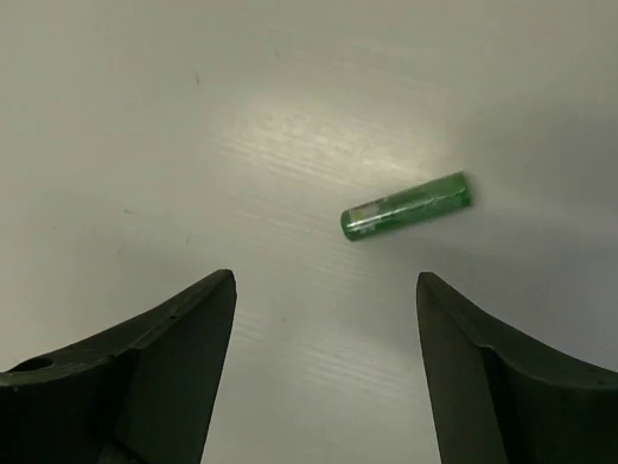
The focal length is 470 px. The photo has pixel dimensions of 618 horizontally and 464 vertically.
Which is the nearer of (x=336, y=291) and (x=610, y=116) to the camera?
(x=610, y=116)

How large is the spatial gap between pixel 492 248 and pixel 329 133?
10.8 centimetres

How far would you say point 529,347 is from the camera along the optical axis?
0.275ft

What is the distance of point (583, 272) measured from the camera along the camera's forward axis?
0.227 metres

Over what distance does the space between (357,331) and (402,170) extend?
0.313 feet

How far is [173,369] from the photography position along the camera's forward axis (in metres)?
0.099

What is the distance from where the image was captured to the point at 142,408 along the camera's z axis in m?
0.085

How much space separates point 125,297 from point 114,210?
57mm

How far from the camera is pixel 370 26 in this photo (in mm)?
244

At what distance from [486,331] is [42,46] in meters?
0.335

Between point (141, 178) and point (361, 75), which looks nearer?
point (361, 75)

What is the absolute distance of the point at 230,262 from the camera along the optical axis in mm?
289

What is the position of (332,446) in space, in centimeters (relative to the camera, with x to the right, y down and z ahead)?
(1.5, 13.0, 28.4)

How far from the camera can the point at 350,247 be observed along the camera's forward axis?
0.863 ft

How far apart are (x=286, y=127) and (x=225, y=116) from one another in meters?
0.039

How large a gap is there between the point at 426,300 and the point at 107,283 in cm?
25.3

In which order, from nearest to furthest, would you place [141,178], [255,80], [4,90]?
1. [255,80]
2. [141,178]
3. [4,90]

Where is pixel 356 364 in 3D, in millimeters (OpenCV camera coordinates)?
(28, 77, 271)

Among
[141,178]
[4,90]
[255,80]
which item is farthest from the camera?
[4,90]

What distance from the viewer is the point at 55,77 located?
0.312m

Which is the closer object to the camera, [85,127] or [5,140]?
[85,127]

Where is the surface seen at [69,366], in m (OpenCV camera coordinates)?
(-0.038, 0.021, 0.077)

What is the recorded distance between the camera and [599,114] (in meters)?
0.215
